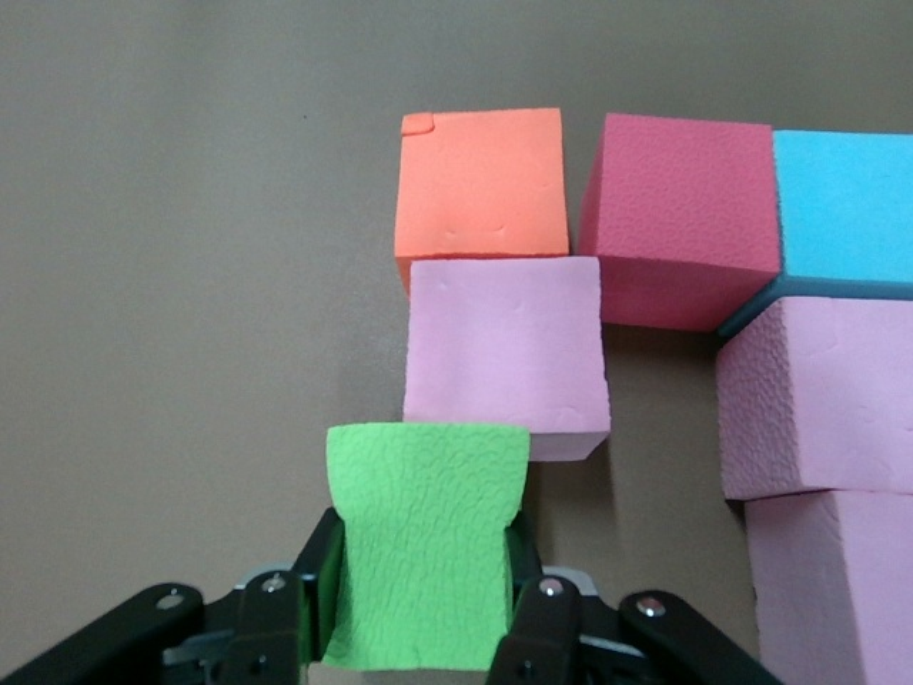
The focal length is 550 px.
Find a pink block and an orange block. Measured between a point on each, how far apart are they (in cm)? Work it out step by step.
Pink block: at (679, 227), depth ≈ 18.7 cm
Orange block: at (480, 171), depth ≈ 19.6 cm
Difference across the image ≈ 7.1 cm
Depth difference = 19.6 − 18.7 = 0.9 cm
Straight-line distance = √(difference across the image² + depth difference²) = √(7.1² + 0.9²) = 7.2 cm
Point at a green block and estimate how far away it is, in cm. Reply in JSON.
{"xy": [425, 493], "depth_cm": 15.1}
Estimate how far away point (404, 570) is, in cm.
14.6
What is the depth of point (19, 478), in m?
0.229
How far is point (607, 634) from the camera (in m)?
0.108
